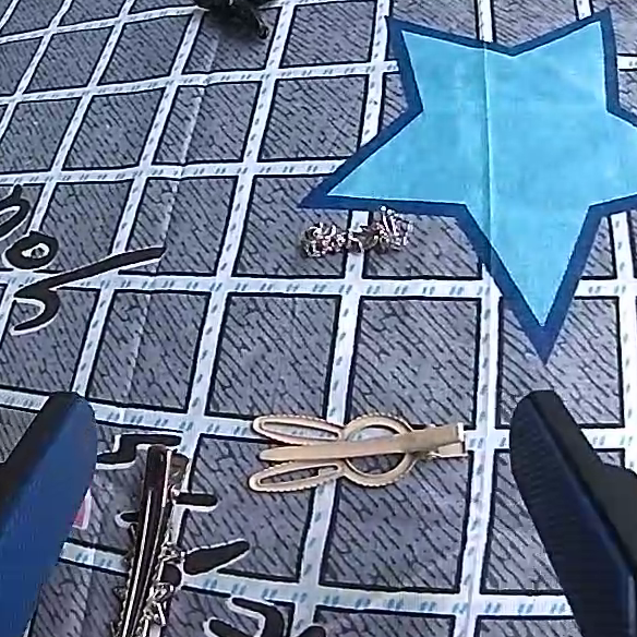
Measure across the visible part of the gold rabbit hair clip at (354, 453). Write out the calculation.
Real size ≈ 5.2 cm
Endpoints: (261, 453), (464, 453)
Apparent size = 464 - 261 = 203 px
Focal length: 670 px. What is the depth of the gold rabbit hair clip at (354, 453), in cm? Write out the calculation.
Distance from the camera = focal length * real size / apparent size = 670 * 5.2 / 203 = 17.2 cm
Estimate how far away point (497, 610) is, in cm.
13.5
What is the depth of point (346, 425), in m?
0.169
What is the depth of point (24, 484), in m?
0.083
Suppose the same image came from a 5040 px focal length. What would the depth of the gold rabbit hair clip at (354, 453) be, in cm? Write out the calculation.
Distance from the camera = focal length * real size / apparent size = 5040 * 5.2 / 203 = 129.1 cm
